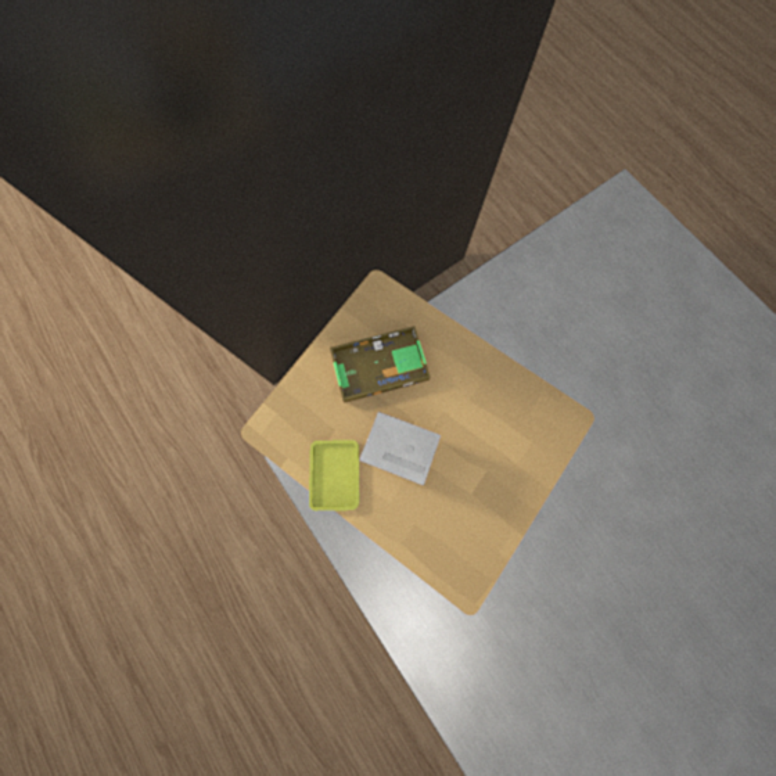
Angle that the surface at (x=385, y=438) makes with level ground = 0 degrees
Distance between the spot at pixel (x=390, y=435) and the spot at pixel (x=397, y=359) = 16.2 cm
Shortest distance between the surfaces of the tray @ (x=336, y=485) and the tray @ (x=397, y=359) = 6.7 cm
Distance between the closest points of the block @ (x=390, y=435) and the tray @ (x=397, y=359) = 4.3 cm
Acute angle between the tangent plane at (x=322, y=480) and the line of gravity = 90 degrees
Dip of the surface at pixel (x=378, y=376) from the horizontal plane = 0 degrees
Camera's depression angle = 77 degrees
